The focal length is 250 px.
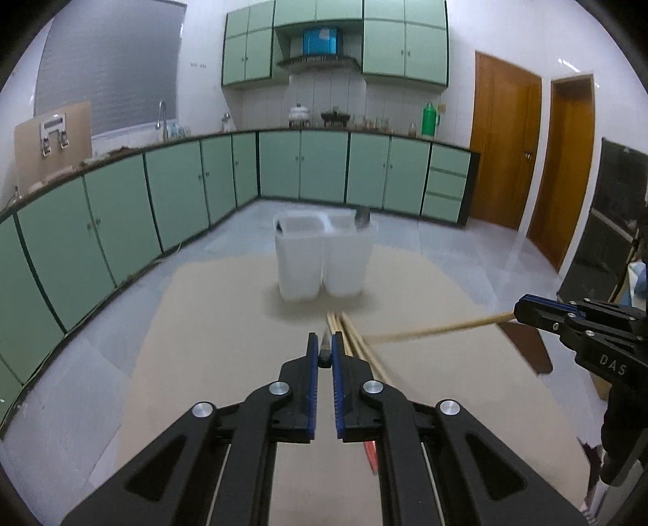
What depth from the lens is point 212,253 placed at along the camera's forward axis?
154.7 cm

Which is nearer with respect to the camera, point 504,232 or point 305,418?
point 305,418

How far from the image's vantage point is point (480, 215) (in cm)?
245.2

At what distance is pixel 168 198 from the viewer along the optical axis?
1.358 metres

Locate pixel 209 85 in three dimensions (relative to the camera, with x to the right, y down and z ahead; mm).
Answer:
(-1206, -2007, 1837)

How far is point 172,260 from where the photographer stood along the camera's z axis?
4.758ft

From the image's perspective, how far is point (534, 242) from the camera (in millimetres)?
2116

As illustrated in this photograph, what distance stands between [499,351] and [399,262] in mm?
283

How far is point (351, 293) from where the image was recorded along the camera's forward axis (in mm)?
417

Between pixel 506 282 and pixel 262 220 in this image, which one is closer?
pixel 506 282

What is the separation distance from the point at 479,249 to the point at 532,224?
125.5cm

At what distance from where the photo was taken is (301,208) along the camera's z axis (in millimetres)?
2335

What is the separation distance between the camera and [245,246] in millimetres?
1651

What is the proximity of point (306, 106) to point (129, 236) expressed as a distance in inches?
89.48

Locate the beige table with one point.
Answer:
(210, 323)

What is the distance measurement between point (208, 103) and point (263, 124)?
0.766 m

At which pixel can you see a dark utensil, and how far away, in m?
(361, 219), 0.393 m

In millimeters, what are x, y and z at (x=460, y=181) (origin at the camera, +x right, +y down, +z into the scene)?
(1230, -848, 1880)

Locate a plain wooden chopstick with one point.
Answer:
[438, 329]

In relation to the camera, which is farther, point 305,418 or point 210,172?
point 210,172
